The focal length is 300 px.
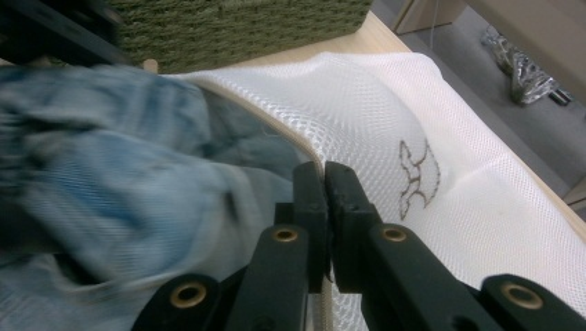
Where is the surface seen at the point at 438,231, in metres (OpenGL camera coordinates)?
(0.136, -0.061, -0.278)

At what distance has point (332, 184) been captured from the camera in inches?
3.58

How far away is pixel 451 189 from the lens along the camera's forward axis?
0.997 feet

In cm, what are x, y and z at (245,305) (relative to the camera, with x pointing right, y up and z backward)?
(-0.8, -2.4, -5.0)

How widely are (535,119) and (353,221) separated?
1.296 meters

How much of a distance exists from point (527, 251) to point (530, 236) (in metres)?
0.018

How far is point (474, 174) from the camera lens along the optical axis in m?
0.320

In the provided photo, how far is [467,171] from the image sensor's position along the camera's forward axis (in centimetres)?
32.0

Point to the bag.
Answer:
[429, 124]

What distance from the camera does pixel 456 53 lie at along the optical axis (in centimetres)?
112.5

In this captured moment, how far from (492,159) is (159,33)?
359 millimetres

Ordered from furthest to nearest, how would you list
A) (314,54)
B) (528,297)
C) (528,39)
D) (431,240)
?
1. (528,39)
2. (314,54)
3. (431,240)
4. (528,297)

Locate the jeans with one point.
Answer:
[104,159]

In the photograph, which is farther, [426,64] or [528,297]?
[426,64]

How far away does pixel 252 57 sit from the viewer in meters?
0.331

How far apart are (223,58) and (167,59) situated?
5.7cm

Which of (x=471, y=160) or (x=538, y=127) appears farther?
(x=538, y=127)

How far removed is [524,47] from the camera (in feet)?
3.409

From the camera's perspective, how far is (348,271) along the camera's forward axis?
0.077m
